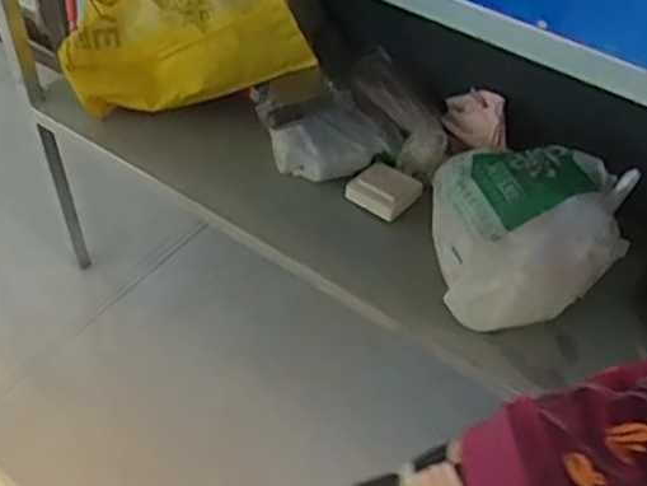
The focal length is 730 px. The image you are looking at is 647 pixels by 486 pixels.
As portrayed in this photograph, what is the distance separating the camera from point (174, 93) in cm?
118.8

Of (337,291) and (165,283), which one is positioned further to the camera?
(165,283)

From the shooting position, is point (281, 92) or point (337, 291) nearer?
point (337, 291)

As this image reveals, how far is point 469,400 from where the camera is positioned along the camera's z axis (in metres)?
1.011

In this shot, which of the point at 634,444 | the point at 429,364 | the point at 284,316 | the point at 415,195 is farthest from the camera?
the point at 284,316

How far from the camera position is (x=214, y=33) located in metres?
1.109

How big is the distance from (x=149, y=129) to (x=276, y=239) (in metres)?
0.316

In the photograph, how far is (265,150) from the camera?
3.948 ft

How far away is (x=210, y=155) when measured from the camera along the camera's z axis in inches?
47.74

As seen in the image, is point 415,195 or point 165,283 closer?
point 415,195

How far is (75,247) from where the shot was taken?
5.075ft

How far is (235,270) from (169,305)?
0.688 feet

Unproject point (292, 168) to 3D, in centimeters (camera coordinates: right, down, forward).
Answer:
(-5.0, -12.1, 118.2)

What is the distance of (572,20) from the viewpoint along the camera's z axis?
88.8cm

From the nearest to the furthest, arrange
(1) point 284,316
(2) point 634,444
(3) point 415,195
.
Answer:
(2) point 634,444 < (3) point 415,195 < (1) point 284,316

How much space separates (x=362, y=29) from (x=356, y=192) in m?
0.301

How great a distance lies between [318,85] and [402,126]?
15.2 centimetres

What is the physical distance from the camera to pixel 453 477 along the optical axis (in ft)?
1.066

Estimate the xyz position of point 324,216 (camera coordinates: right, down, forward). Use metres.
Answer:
(0.002, -0.041, 1.142)

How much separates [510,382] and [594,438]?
662mm

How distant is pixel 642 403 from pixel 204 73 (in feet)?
3.170

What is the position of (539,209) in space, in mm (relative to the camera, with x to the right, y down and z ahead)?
(273, -43, 916)

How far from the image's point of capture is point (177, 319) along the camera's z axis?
155.3cm
